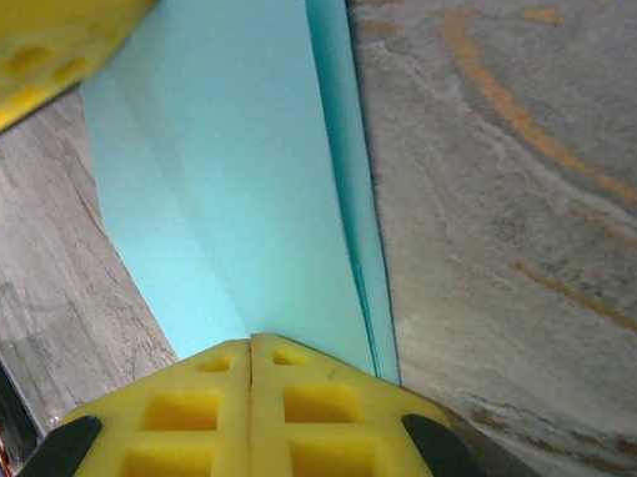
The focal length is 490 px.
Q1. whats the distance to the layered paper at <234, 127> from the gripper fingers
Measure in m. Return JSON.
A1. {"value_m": 0.045}

